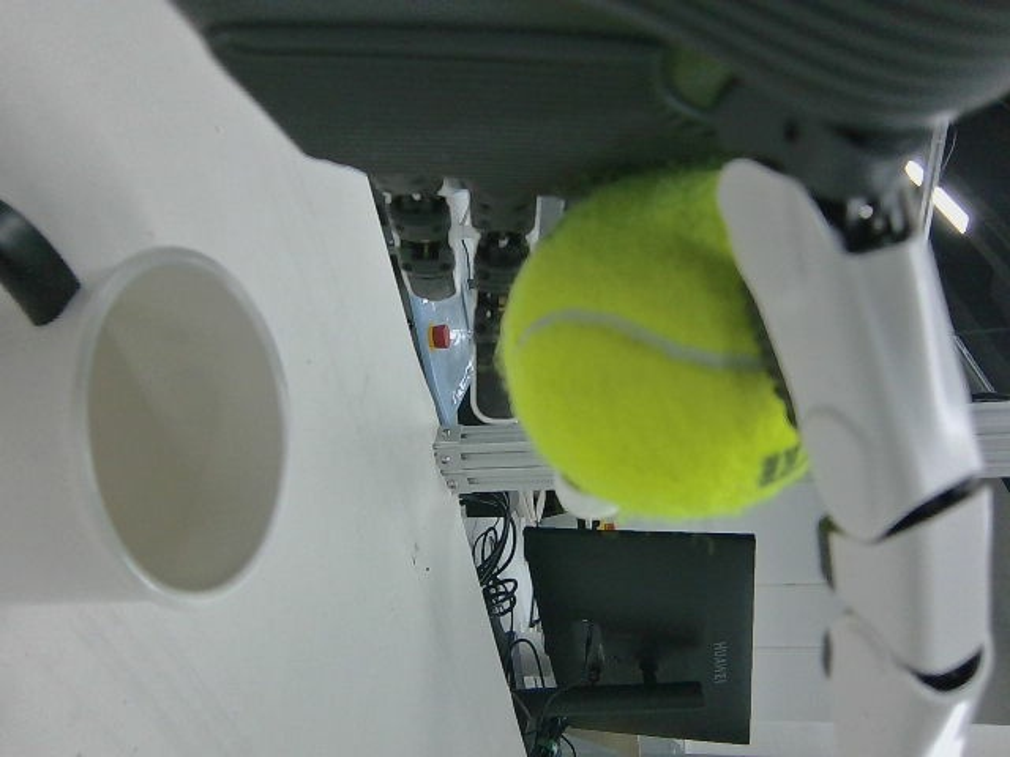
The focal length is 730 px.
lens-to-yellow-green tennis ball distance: 0.102 m
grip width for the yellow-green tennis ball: 0.038 m
